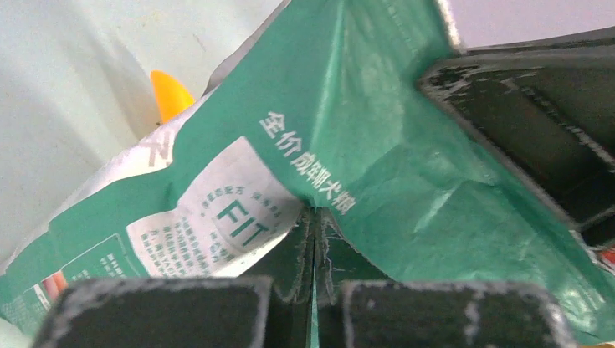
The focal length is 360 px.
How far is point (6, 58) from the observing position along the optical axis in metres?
0.333

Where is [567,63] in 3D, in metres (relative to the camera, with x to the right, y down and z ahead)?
(0.083, -0.035, 0.111)

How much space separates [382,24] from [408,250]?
0.298ft

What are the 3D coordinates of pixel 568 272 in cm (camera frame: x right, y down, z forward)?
(10.8, 4.1, 14.4)

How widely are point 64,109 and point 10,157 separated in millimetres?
64

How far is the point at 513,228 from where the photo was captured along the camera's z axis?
0.143 metres

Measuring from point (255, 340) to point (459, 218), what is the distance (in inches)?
5.20

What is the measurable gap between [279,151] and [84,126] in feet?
1.038

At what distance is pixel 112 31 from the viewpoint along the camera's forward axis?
40.1 cm

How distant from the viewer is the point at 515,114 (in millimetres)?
125

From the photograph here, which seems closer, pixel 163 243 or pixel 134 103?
pixel 163 243

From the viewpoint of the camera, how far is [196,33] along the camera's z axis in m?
0.469

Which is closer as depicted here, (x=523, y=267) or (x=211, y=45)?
(x=523, y=267)

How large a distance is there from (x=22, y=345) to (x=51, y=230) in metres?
0.208

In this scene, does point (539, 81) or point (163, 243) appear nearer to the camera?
point (539, 81)

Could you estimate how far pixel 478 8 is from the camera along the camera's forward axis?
0.555m

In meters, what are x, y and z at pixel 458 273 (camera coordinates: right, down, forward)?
(0.065, 0.043, 0.153)

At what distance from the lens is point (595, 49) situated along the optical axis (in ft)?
0.371

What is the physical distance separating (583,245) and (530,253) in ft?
0.065

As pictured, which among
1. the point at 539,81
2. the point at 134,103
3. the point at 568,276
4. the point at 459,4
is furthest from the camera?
the point at 459,4

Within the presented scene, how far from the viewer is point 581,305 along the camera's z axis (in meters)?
0.150

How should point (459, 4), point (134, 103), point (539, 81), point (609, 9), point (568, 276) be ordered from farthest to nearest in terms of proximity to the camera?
point (459, 4) → point (609, 9) → point (134, 103) → point (568, 276) → point (539, 81)

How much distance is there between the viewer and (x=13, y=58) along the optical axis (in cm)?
33.7
